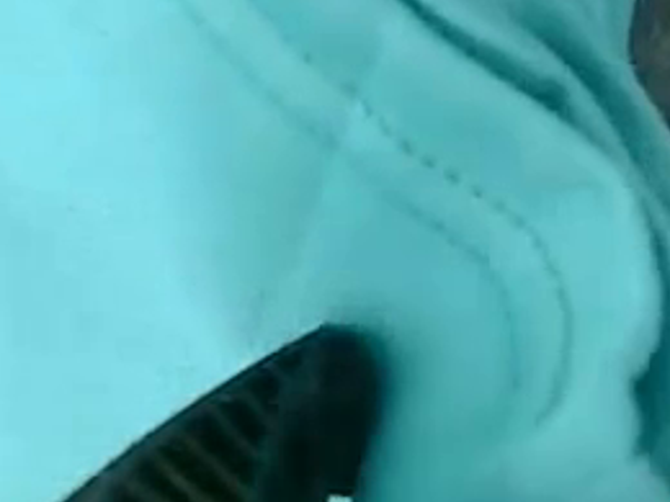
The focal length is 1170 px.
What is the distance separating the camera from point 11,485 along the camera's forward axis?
0.450 feet

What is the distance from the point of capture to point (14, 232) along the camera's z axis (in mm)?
127

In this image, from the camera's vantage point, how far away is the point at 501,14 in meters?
0.104

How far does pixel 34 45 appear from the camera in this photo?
0.118 meters

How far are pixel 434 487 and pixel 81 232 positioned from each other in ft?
0.151

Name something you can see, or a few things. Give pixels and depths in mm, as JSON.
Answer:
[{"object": "teal shirt", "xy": [9, 73], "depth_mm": 120}]

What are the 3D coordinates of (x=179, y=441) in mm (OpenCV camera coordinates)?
(-14, 17, 106)

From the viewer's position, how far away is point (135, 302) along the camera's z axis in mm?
126

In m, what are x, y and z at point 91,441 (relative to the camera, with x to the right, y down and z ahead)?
(-0.026, 0.021, 0.132)

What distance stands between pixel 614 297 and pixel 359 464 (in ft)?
0.113

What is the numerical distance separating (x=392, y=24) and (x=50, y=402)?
0.058m

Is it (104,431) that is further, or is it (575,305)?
(104,431)

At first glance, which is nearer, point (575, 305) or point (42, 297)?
point (575, 305)

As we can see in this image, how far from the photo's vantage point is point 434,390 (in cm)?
11.2

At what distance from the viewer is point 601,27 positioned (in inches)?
4.12

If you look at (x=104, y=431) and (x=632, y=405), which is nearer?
(x=632, y=405)

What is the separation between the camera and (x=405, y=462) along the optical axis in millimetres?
112

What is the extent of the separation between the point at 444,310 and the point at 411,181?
0.042ft
